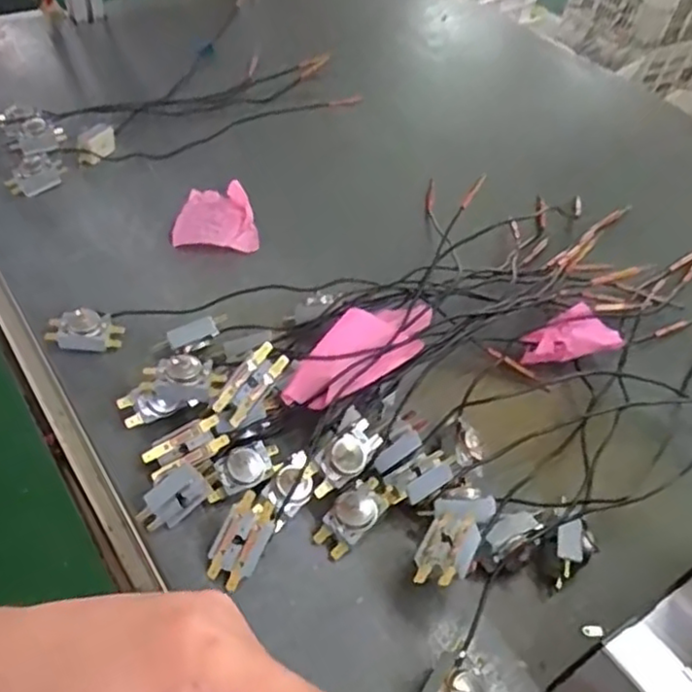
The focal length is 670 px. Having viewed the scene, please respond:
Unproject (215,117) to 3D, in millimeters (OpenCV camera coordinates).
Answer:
(-148, -255, 751)

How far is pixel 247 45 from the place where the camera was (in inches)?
35.17

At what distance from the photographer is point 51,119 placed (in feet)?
2.258

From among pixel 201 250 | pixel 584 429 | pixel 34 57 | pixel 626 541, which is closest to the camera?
pixel 626 541

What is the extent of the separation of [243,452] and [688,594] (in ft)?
0.856

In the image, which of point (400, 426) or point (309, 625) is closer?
point (309, 625)

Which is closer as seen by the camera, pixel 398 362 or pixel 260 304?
pixel 398 362

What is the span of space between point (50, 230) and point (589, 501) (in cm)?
49.1

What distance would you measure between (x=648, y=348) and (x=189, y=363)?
383mm

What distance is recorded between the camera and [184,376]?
45.0 cm

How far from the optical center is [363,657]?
0.389m

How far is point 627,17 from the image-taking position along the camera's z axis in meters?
2.050

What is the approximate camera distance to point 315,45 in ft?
3.321

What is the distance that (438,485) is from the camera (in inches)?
17.84

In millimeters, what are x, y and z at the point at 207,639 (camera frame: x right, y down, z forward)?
(-41, 86, 190)

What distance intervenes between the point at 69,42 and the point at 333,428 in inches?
27.73

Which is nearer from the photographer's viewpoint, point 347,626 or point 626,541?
point 347,626

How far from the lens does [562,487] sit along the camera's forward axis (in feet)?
1.618

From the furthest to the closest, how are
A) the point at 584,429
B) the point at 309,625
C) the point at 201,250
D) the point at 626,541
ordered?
the point at 201,250
the point at 584,429
the point at 626,541
the point at 309,625

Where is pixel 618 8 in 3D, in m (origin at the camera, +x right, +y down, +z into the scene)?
(0.755, -0.950, 2.071)

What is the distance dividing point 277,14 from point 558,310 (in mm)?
653

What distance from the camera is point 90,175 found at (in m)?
0.662

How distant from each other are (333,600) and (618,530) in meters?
0.194
